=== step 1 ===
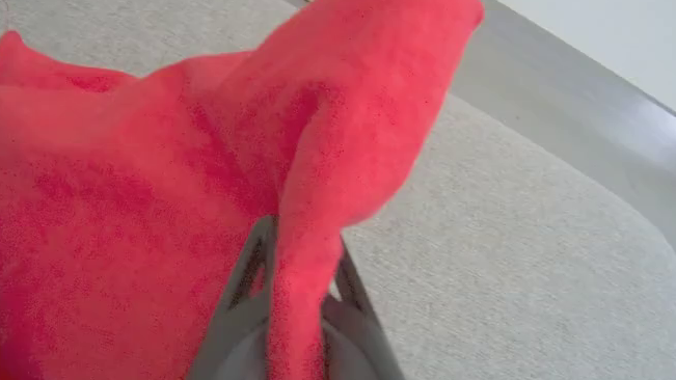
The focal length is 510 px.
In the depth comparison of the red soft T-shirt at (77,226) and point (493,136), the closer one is the red soft T-shirt at (77,226).
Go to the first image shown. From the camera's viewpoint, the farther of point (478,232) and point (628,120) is point (628,120).
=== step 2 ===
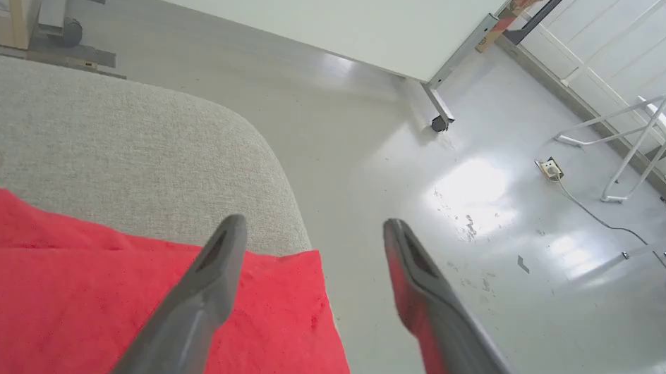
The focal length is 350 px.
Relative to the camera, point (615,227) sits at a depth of 1.74 m.
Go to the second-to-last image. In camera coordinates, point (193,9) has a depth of 0.30 m.
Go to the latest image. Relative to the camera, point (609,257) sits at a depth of 1.50 m.
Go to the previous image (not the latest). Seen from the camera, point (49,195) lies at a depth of 0.14 m.
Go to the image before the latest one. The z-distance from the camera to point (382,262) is 0.28 m.
